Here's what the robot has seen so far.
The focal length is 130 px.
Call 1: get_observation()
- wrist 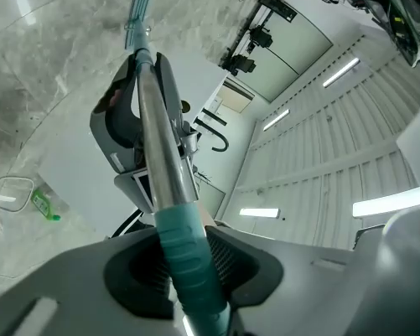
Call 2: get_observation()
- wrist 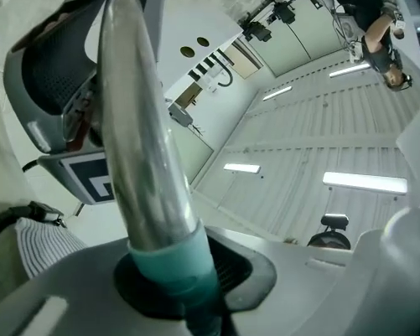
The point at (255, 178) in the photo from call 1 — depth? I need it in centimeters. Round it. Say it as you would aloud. Three hundred ninety-five centimetres
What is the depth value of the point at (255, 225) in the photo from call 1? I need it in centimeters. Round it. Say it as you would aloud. Two hundred ninety-eight centimetres
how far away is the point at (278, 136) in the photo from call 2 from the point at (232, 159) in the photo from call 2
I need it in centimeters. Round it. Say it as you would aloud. One hundred fifty-four centimetres
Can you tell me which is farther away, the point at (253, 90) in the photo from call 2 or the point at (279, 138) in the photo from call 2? The point at (253, 90) in the photo from call 2
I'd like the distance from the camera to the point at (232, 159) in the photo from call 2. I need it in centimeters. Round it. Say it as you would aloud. Four hundred seventeen centimetres
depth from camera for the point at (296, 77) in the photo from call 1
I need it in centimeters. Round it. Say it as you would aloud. Three hundred eighty-eight centimetres
